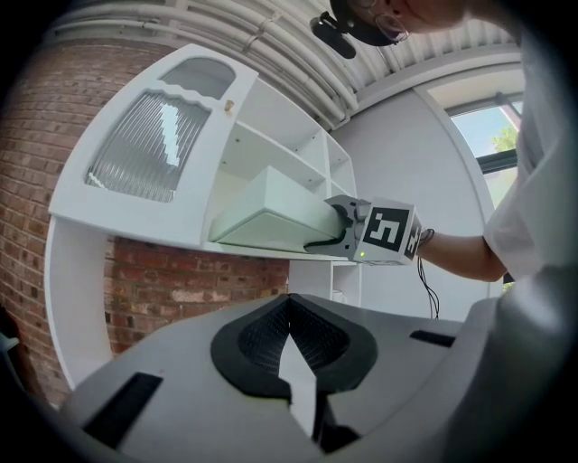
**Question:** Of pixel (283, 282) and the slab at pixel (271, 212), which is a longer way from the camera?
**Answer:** Pixel (283, 282).

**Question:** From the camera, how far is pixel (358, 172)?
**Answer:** 109.0cm.

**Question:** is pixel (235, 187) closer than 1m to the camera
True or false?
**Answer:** True.

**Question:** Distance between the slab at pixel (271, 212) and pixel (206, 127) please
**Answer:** 26.4cm.

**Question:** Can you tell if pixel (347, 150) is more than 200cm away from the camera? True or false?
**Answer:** False.

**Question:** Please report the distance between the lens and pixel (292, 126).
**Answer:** 59.6cm.

